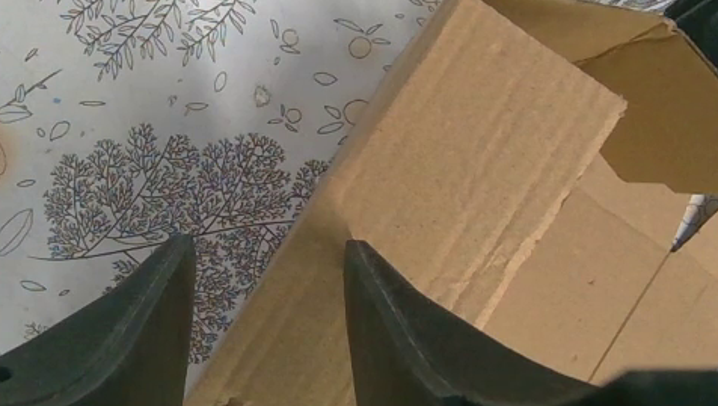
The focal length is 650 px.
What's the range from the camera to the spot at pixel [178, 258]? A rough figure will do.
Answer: 13 cm
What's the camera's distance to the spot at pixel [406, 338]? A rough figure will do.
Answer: 9 cm
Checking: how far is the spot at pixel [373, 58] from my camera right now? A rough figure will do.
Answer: 24 cm
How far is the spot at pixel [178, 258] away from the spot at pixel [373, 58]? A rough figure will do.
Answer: 14 cm
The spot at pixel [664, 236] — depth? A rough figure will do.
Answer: 28 cm
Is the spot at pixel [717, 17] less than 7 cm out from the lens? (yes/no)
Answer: no
